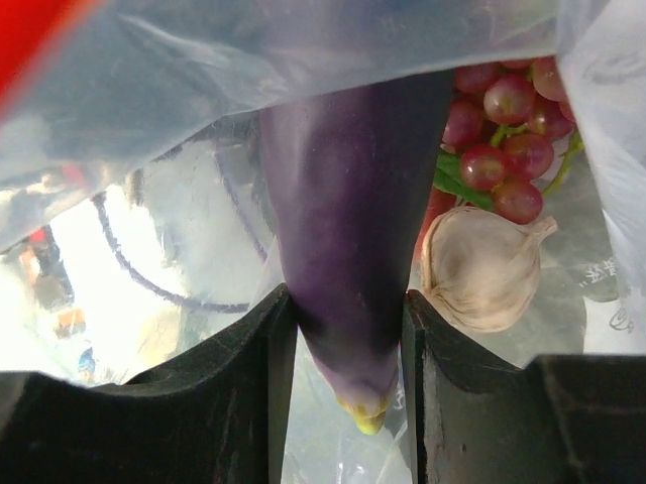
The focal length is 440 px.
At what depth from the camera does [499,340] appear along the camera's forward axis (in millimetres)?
231

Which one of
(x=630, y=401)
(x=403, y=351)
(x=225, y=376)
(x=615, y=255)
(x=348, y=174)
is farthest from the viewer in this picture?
(x=615, y=255)

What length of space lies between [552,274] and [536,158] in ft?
0.19

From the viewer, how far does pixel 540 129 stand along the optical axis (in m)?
0.17

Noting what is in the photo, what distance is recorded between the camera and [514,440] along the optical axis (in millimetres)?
42

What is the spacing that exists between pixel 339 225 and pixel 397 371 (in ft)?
0.23

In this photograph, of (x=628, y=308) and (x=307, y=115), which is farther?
(x=628, y=308)

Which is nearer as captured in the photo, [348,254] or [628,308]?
[348,254]

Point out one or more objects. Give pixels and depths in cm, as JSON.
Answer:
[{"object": "eggplant", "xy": [347, 202], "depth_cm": 10.2}, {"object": "dark red grapes", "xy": [504, 131], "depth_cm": 17.5}, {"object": "beige bulb", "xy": [482, 266], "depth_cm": 16.9}]

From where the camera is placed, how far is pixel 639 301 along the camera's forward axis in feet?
0.53

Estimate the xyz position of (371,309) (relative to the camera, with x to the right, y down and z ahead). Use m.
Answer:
(0.014, 0.019, 0.122)

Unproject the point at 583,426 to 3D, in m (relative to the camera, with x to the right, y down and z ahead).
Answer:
(0.019, 0.013, 0.029)

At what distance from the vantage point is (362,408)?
0.498 ft

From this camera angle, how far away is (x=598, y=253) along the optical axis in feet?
0.56

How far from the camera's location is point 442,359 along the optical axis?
7.8 centimetres

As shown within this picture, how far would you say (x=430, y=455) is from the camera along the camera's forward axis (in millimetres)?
77

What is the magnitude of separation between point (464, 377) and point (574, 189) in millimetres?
141

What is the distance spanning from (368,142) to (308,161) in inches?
0.57
